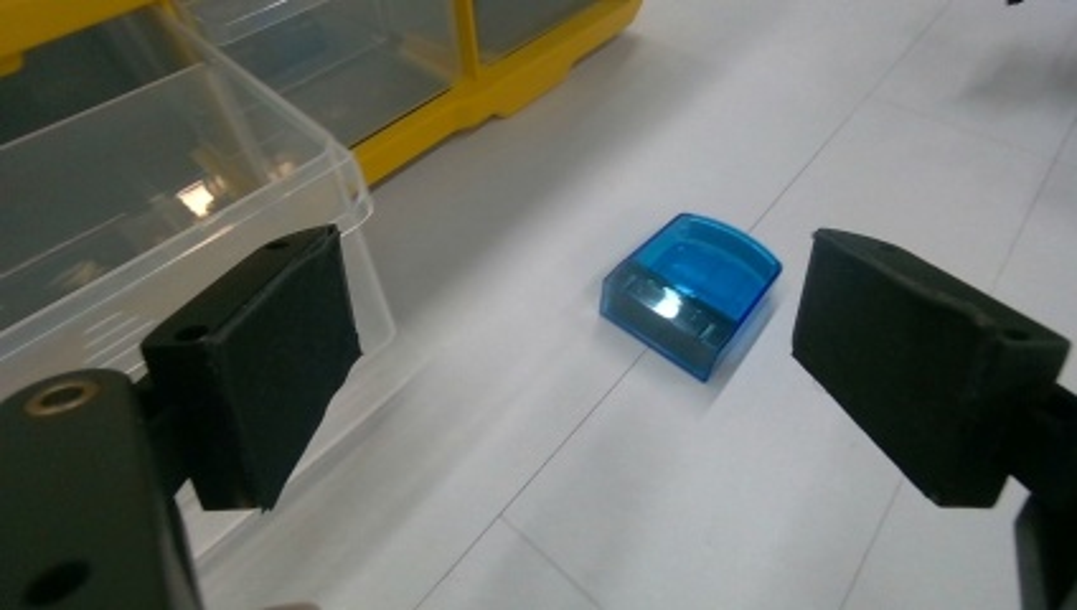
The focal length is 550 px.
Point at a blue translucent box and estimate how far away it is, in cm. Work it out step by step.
Position in the image: (687, 288)
Opposite edges: (637, 249), (742, 321)
Span in the image = √((742 − 637)² + (321 − 249)²) = 127 px
Physical span ≈ 4.8 cm
Depth = focal length × physical span ÷ span in the image = 550 × 4.8 ÷ 127 = 20.8 cm
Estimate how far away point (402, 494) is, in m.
0.180
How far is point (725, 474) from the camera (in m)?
0.181
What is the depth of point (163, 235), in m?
0.208
